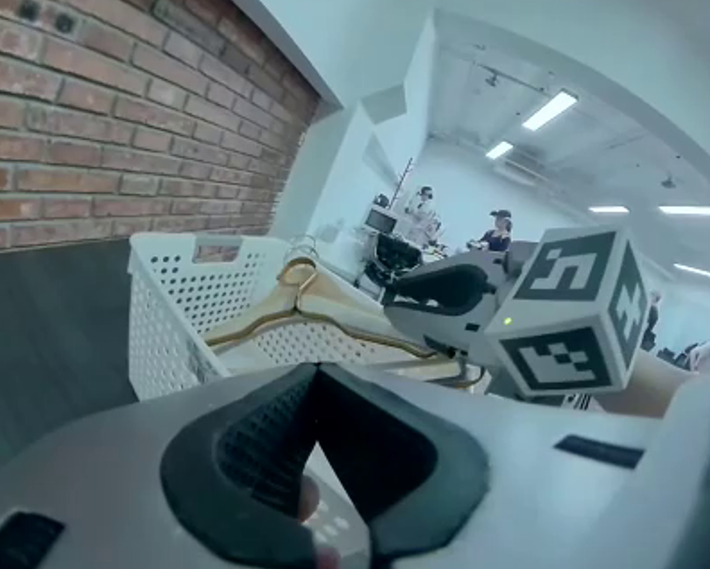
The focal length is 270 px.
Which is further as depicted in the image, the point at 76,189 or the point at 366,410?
the point at 76,189

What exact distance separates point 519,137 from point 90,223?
562.6 centimetres

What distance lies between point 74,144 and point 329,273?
565mm

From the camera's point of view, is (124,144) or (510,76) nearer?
(124,144)

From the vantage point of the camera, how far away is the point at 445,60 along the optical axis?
267.4 cm

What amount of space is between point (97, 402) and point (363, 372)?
36.5cm

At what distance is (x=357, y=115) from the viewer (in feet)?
3.752

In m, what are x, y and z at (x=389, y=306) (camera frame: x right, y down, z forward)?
(0.033, 0.020, 0.259)

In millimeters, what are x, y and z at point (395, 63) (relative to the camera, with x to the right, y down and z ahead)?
(217, -977, 978)

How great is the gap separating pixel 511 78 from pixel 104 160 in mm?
3805

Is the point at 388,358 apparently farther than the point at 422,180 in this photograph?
No

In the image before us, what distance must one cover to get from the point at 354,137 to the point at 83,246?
122.5 centimetres

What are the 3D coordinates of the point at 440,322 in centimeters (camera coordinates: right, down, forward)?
(6.8, 3.1, 22.0)

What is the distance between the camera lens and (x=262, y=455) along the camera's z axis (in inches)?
3.14

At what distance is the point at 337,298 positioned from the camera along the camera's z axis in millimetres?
374

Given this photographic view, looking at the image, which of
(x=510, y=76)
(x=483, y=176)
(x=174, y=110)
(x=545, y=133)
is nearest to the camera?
(x=174, y=110)

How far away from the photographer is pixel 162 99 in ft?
1.439

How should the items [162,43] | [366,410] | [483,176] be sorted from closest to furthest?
[366,410]
[162,43]
[483,176]

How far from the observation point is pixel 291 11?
0.474 m

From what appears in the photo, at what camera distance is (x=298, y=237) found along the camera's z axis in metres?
1.261

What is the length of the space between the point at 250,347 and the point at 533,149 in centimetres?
580.4

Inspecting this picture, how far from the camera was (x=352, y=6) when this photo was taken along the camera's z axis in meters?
0.675

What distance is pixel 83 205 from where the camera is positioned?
39.9 centimetres
